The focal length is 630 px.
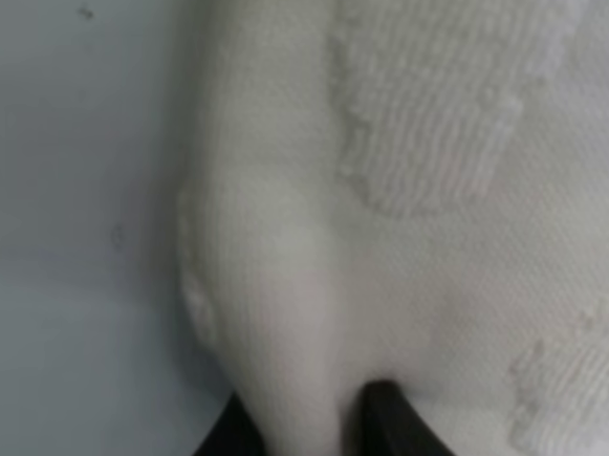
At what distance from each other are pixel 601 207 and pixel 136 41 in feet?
0.248

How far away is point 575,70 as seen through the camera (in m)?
0.099

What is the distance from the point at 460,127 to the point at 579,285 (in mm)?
33

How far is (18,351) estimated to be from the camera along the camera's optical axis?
0.112 metres

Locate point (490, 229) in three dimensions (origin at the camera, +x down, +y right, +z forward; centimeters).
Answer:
(0.0, 2.9, 9.9)

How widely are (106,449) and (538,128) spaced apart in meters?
0.095

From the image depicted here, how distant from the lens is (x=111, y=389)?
11.6cm

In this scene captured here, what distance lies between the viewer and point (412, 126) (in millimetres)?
93

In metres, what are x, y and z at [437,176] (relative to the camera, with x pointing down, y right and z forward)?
(-0.008, 0.020, 0.096)

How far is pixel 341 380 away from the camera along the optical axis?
0.103 m

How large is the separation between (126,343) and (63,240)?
0.070 ft

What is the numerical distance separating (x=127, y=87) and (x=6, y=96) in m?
0.018

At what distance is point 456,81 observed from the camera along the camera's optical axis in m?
0.094

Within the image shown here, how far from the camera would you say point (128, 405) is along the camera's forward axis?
117 mm

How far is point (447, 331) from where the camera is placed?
0.102 meters

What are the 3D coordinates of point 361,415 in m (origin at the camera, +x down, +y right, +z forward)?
(0.033, 0.010, 0.111)

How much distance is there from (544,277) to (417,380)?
0.087 ft

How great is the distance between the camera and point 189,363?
11.1cm
